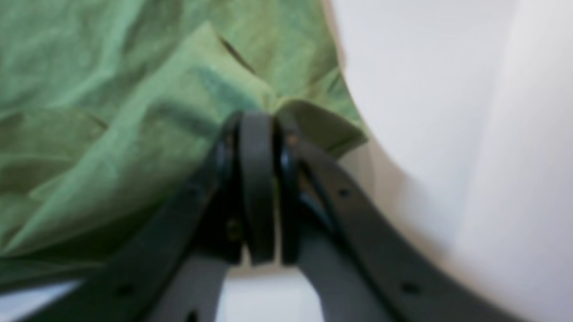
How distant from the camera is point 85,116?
176mm

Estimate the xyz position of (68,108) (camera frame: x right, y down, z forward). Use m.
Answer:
(-0.109, -0.026, 0.177)

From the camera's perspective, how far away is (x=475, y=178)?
0.20m

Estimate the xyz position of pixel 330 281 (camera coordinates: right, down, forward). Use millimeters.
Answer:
(10, 27, 81)

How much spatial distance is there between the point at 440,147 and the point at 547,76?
0.08 m

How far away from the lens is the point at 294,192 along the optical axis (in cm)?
9.3

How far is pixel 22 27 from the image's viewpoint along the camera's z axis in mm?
182

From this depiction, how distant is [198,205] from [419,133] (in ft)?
0.51

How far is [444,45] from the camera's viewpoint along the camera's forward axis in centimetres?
21.5

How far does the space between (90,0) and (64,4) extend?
1.3cm

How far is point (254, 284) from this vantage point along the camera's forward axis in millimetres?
177

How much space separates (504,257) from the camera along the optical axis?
0.639 feet

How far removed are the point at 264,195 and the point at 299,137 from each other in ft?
0.07

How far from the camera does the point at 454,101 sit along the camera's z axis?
20.9cm

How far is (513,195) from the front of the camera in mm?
202

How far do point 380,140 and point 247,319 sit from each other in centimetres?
11.5

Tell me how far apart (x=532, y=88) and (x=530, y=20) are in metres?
0.04

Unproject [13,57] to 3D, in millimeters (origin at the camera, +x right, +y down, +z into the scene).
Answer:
(-140, -53, 178)
